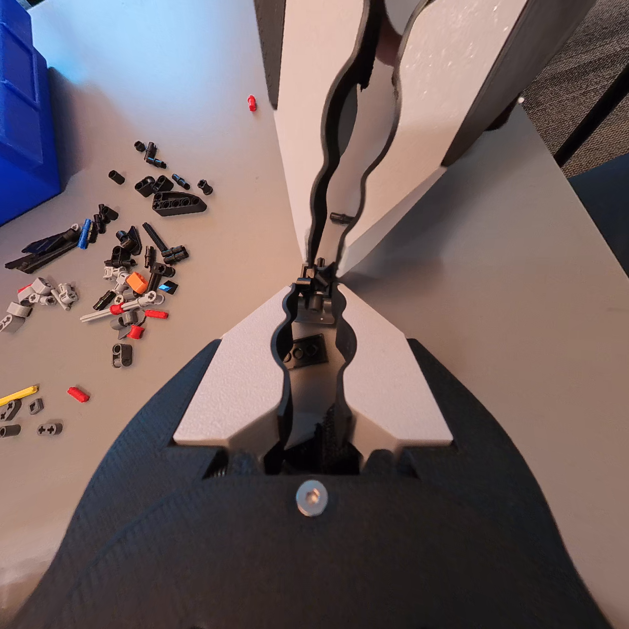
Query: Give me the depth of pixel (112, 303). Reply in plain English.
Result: The estimated depth of pixel (112, 303) from the camera is 0.189 meters.
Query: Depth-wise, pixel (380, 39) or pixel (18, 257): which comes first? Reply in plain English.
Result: Between pixel (380, 39) and pixel (18, 257), the one closer to the camera is pixel (380, 39).
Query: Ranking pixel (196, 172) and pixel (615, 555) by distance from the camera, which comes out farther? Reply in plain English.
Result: Comparing pixel (615, 555) and pixel (196, 172), the more distant object is pixel (196, 172).
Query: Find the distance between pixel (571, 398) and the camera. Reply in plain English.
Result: In camera coordinates, pixel (571, 398) has a depth of 0.120 meters.
